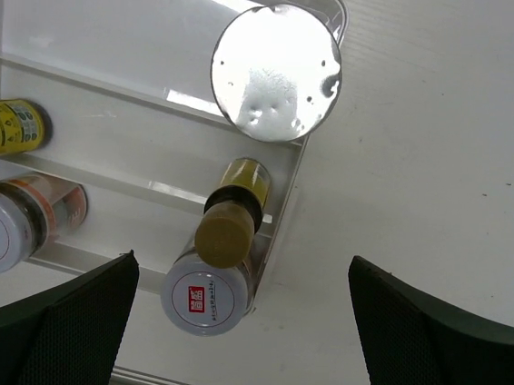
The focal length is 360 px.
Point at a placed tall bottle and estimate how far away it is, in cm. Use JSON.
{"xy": [4, 126], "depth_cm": 25.6}
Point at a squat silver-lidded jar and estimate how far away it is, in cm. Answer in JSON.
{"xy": [276, 68], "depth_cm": 15.0}
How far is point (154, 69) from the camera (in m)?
0.293
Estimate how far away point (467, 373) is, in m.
0.065
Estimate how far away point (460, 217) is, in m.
0.330
